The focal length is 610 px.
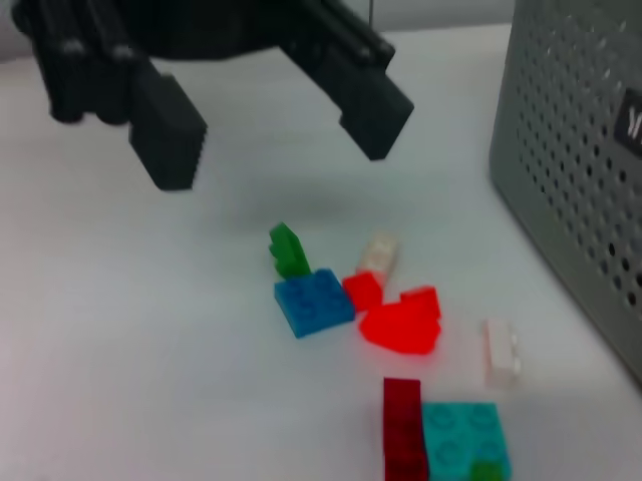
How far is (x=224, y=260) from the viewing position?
13.23 inches

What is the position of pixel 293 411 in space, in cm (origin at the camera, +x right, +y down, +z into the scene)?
(-1.4, 7.2, 26.2)

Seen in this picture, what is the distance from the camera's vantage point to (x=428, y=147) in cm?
42.5

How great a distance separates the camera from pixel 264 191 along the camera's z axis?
38.5 cm

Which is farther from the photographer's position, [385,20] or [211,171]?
[385,20]

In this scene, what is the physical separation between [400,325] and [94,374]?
0.141 meters

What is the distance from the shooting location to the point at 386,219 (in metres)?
0.363

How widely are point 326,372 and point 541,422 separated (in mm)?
94

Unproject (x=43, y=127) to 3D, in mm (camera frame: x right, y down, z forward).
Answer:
(-205, -84, 445)

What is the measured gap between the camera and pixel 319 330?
0.295 meters

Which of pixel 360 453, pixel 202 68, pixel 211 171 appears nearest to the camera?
pixel 360 453

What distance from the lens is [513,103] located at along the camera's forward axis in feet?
1.124

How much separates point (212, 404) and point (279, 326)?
52 millimetres

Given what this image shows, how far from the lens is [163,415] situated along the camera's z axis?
26.1 centimetres

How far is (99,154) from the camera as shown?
1.370 ft

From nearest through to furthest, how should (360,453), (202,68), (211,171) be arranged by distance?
1. (360,453)
2. (211,171)
3. (202,68)

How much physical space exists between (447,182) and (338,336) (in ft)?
0.488

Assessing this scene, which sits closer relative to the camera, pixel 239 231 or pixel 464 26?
pixel 239 231

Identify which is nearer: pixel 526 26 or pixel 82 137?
pixel 526 26

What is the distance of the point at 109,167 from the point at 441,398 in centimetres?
26.6

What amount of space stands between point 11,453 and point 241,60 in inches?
14.94

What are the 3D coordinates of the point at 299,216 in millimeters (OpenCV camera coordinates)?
(-17, -16, 366)

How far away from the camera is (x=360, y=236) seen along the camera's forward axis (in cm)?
35.1
